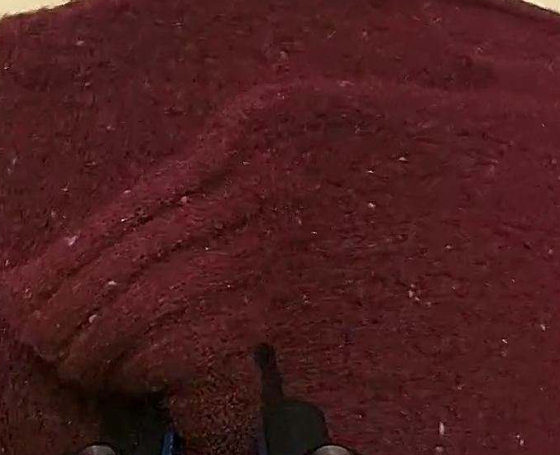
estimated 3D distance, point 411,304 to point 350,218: 1 in.
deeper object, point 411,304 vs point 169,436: Point 411,304.
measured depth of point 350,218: 5 in.
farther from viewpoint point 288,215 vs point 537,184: Point 537,184.
